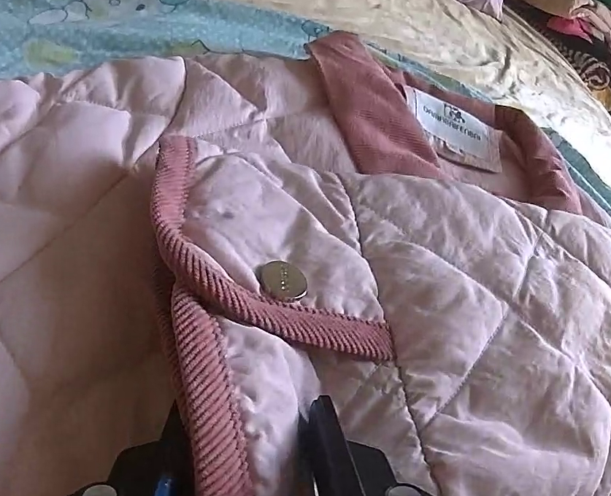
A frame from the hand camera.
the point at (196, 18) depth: 0.330 meters.
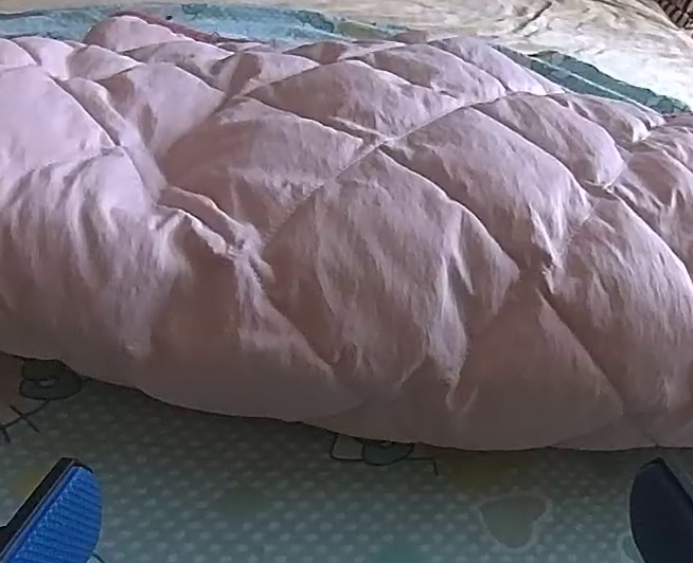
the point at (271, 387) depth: 0.205 meters.
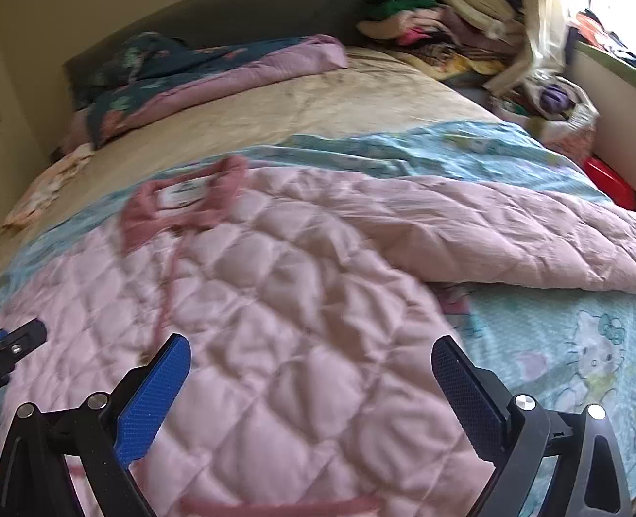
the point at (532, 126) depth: 0.977 meters.
